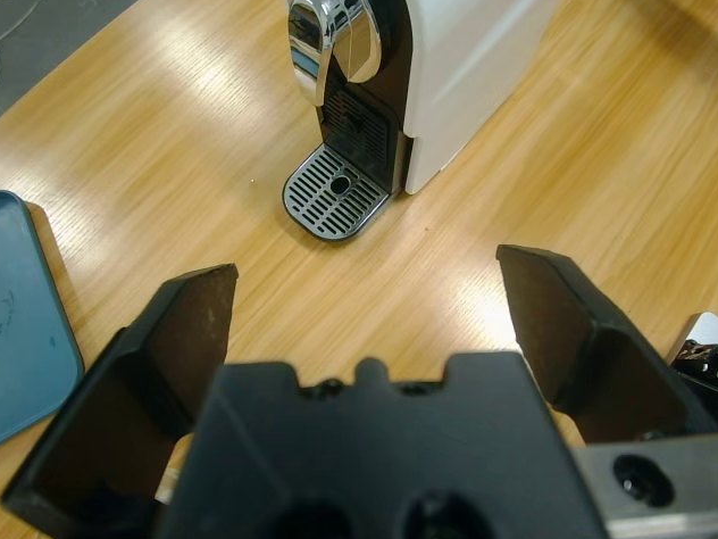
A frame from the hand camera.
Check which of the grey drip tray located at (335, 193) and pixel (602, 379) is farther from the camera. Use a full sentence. Of the pair the grey drip tray located at (335, 193) and pixel (602, 379), the one farther out is the grey drip tray located at (335, 193).
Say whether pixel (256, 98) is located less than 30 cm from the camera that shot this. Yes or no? No
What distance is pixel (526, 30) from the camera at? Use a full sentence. Pixel (526, 30) is at a depth of 26 cm.
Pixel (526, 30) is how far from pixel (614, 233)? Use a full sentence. The Euclidean distance from pixel (614, 233) to pixel (526, 30) measures 20 cm.
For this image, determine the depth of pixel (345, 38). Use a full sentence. In this image, the depth of pixel (345, 38) is roughly 17 cm.
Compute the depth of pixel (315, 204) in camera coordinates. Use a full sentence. In camera coordinates, pixel (315, 204) has a depth of 31 cm.
